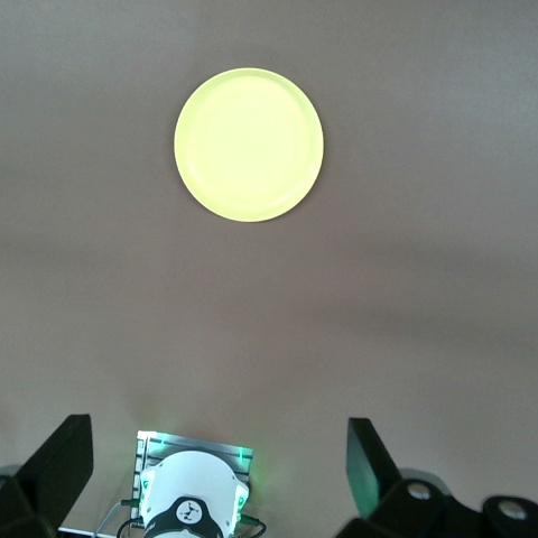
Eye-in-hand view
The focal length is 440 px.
Q: Please work out how wide the yellow plate is. Use a full sentence.
A: The width of the yellow plate is 18.3 cm.
